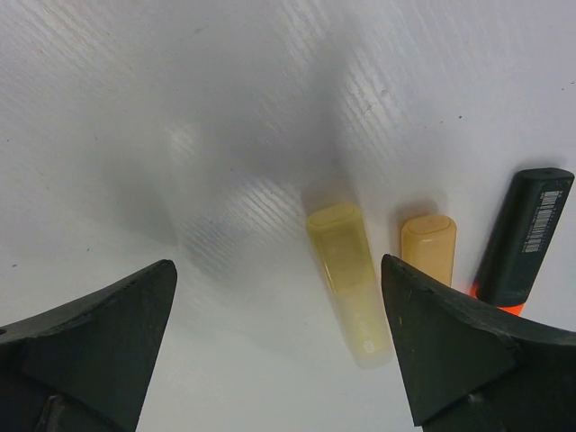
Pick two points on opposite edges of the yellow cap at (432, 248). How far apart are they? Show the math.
Real size: about 2.3 cm
Edges: (402, 246), (454, 251)
Size in pixels = sqrt((454 - 402)^2 + (251 - 246)^2) = 52 px
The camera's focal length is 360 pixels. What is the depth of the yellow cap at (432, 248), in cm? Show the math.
Distance from the camera = focal length * real size / size in pixels = 360 * 2.3 / 52 = 15.9 cm
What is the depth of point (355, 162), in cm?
14.9
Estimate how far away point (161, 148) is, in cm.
13.7
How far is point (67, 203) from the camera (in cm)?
14.6
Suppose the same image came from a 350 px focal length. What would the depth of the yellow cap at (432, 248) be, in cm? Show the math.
Distance from the camera = focal length * real size / size in pixels = 350 * 2.3 / 52 = 15.5 cm
